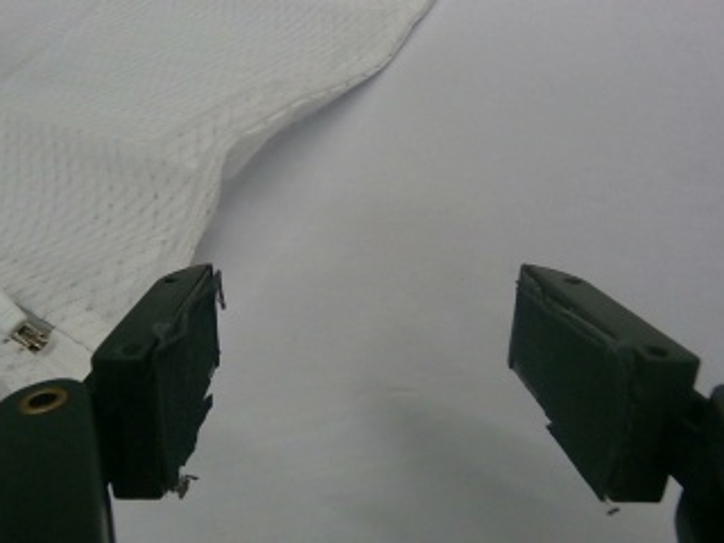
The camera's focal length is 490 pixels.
**From this vantage point, how far off is the slider at (x=16, y=329), in cm? Digits only.**
14.3

**From this vantage point, how far off is pixel (x=71, y=410), in cm? Digits only.**
6.1

**From this vantage point, how far off is pixel (x=383, y=308), in cm? Digits only.**
15.6

**From this vantage point, how far off is pixel (x=659, y=243), in cm? Digits only.**
17.0

**From this vantage point, how far off is pixel (x=136, y=514), in cm? Digits only.**
12.2

**From this vantage point, how far off is pixel (x=283, y=458), in cm? Digits only.**
13.0

